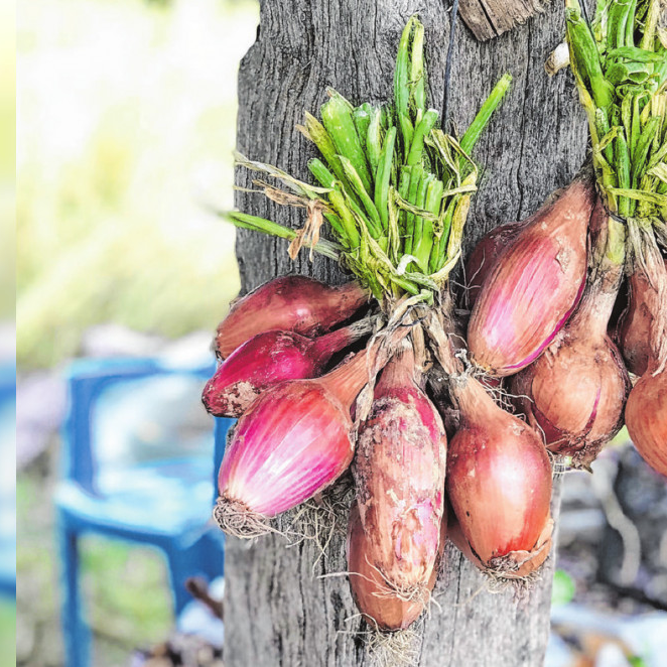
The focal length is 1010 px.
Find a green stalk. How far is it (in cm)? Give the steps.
Position in the image: (403, 81)
Opposite edges: (403, 145), (411, 17)
Apparent span = √((411 - 403)² + (145 - 17)²) = 128 px
Physical span ≈ 5.8 cm
Distance from the camera = focal length × physical span / apparent span = 1010 × 5.8 / 128 = 45.8 cm
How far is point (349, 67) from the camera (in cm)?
50.7
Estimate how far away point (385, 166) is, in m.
0.44
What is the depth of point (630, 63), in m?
0.44
